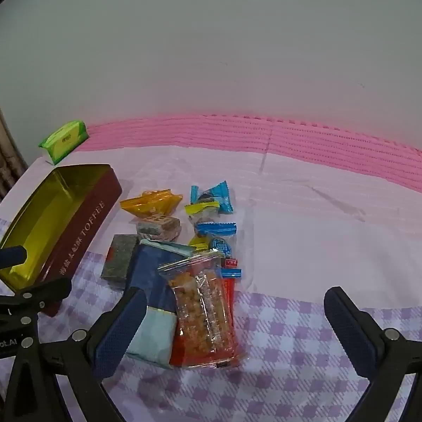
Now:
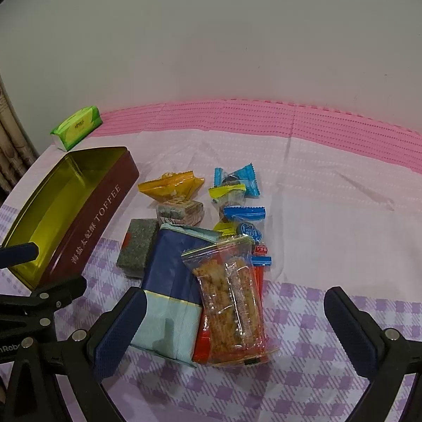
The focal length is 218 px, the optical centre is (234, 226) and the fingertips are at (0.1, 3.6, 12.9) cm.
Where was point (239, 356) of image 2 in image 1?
[211, 360]
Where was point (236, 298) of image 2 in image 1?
[206, 307]
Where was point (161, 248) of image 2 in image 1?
[140, 261]
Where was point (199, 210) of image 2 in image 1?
[176, 226]
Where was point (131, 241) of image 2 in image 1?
[114, 255]
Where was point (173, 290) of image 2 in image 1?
[150, 300]
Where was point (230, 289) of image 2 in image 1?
[201, 299]
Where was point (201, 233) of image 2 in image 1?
[176, 248]
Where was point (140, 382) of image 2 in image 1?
[124, 384]
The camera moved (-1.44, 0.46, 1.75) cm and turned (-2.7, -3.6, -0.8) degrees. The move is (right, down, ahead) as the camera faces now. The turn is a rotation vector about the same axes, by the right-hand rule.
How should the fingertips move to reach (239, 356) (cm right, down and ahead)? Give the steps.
Same point in image 1: (211, 360)
Lens distortion: too large to triangulate
Depth: about 14.4 cm
Right of the camera: about 0.4 cm
Down from the camera: about 9.9 cm
From the fingertips = (right, down, depth) - fingertips = (0.4, 9.9, 14.4) - (0.1, 3.6, 12.9) = (0.3, 6.3, 1.5) cm
Between the fingers? no
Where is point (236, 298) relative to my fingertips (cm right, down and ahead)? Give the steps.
Same point in image 1: (206, 307)
Lens distortion: too large to triangulate
Depth: about 15.4 cm
Right of the camera: about 0.1 cm
Down from the camera: about 5.3 cm
From the fingertips = (right, down, depth) - fingertips = (0.1, 5.3, 15.4) - (0.1, 3.6, 12.9) = (0.0, 1.7, 2.5) cm
Between the fingers? no
